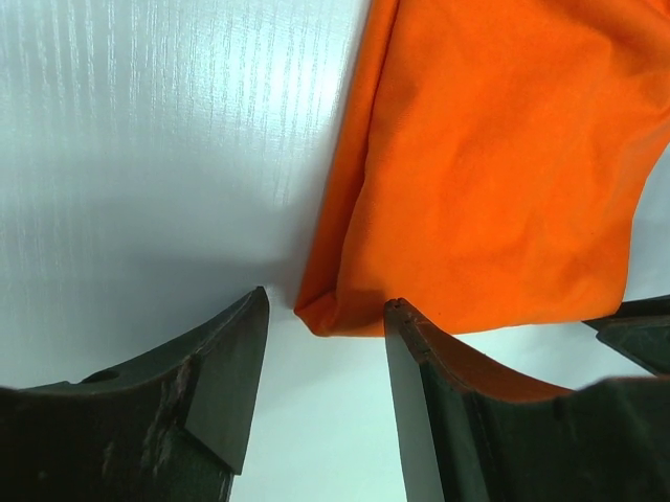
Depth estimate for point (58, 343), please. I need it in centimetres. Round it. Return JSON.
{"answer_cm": 11}
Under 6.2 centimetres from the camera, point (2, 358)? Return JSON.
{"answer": false}
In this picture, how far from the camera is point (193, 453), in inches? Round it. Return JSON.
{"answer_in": 3}
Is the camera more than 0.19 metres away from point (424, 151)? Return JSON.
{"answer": false}
